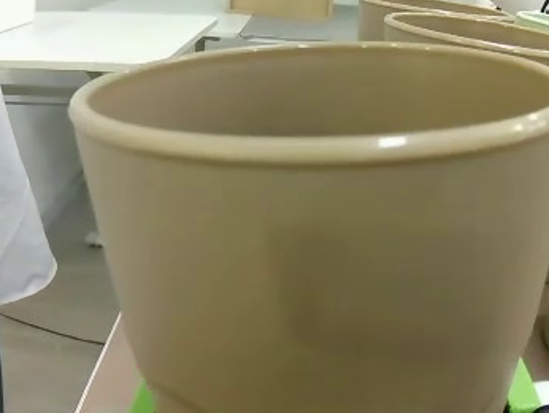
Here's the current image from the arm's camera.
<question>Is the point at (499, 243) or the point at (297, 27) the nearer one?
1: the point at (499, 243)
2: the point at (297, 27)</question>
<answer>1</answer>
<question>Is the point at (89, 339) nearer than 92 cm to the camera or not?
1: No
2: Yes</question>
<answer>1</answer>
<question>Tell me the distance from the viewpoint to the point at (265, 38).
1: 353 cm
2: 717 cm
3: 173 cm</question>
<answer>3</answer>
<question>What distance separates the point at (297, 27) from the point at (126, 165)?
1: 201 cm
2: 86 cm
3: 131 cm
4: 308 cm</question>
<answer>1</answer>
